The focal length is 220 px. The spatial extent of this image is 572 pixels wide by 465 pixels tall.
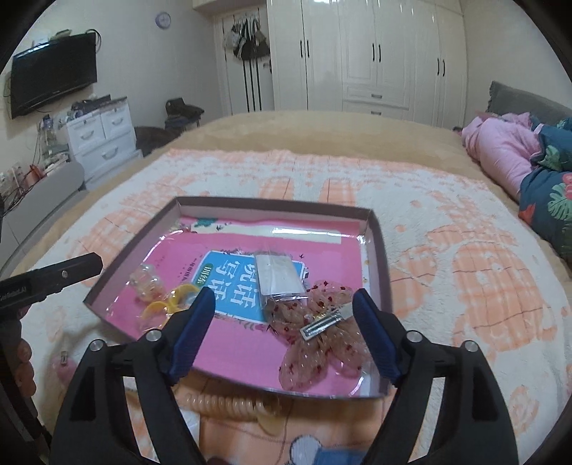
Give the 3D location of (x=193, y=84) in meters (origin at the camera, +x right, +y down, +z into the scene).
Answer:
(-1.153, -1.912, 2.136)

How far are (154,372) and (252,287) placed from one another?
17.2 centimetres

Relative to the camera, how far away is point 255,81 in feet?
8.350

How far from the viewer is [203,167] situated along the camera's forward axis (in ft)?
1.698

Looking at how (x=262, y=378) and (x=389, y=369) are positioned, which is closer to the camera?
(x=389, y=369)

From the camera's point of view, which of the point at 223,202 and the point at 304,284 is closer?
the point at 304,284

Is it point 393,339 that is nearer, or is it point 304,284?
point 393,339

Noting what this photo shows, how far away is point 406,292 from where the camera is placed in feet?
0.664

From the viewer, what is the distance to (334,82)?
1961mm

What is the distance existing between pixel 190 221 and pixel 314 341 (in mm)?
267

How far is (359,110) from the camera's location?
6.865 feet

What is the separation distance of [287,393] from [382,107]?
2670mm

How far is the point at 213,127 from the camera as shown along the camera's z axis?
40.56 inches

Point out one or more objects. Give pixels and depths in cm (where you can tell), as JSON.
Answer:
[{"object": "packet", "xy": [280, 277], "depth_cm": 20.7}, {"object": "shallow brown-rimmed box tray", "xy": [272, 206], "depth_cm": 30.0}, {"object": "peach coiled hair tie", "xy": [229, 404]}]

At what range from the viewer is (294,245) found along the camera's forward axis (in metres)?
0.274

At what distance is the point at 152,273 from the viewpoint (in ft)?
0.676

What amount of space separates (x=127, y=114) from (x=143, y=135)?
23.6 centimetres

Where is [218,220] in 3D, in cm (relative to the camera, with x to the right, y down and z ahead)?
(-9.9, -2.3, 32.4)
